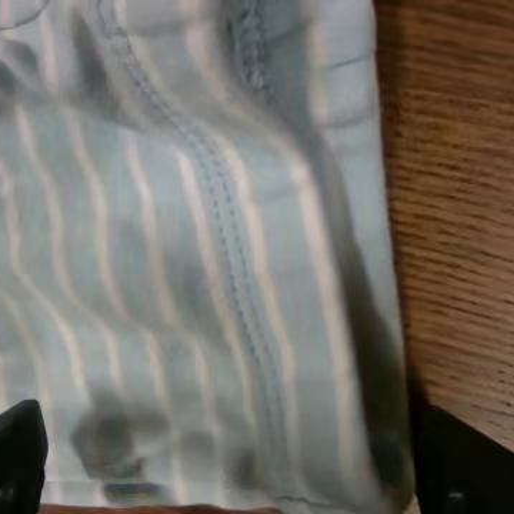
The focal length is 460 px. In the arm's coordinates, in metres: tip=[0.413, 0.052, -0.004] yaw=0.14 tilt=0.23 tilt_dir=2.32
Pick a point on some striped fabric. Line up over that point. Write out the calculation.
Striped fabric: at (87, 240)
Where the gripper would land: (239, 410)
Gap right in the picture ≈ -0.031 m
Gap up in the picture ≈ 0.037 m
Picture right, in the arm's axes = (cos(yaw), sin(yaw)) = (cos(0.14), sin(0.14)) = (0.990, 0.140)
Picture up, in the arm's axes = (-sin(yaw), cos(yaw)) = (-0.140, 0.990)
Move = gap right × picture right + gap up × picture up = -0.031 × (0.990, 0.140) + 0.037 × (-0.140, 0.990) = (-0.036, 0.032) m
New position = tip + move = (0.413, 0.052) + (-0.036, 0.032) = (0.377, 0.084) m
Distance to move = √((-0.036)² + 0.032²) = 0.048 m
Lined up before the move (within 0.02 m)? 0.048 ≥ 0.02, so no
